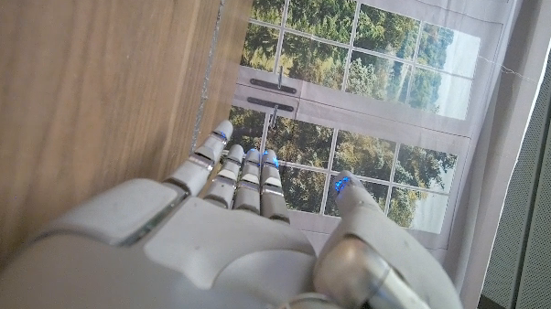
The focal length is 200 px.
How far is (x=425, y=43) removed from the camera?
1.959 feet

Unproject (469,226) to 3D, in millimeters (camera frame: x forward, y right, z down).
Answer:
(619, 607, 208)

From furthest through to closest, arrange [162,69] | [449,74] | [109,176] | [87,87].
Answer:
[449,74], [162,69], [109,176], [87,87]

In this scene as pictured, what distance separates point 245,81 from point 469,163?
0.712 metres

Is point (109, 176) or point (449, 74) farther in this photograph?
point (449, 74)

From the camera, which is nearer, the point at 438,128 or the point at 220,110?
the point at 220,110

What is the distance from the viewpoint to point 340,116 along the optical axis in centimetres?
57.9

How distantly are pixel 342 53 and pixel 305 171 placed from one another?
0.322 m

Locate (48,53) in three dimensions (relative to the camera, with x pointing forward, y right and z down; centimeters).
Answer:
(8.0, -8.5, -3.5)

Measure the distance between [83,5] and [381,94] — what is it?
2.094 ft

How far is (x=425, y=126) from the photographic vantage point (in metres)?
0.605

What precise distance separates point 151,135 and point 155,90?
1.31 inches

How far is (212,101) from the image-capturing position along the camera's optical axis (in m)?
0.341

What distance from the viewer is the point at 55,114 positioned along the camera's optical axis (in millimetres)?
87

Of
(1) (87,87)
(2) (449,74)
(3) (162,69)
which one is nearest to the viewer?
(1) (87,87)

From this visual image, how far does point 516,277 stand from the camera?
0.999 meters

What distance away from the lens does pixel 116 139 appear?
5.00 inches

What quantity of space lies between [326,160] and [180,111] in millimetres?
437

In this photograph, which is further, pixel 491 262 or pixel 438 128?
pixel 491 262

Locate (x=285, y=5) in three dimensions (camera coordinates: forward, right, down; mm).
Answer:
(559, 26, -366)

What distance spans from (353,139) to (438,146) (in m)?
0.272

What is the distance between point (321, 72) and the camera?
0.572m

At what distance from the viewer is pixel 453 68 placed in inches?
23.91
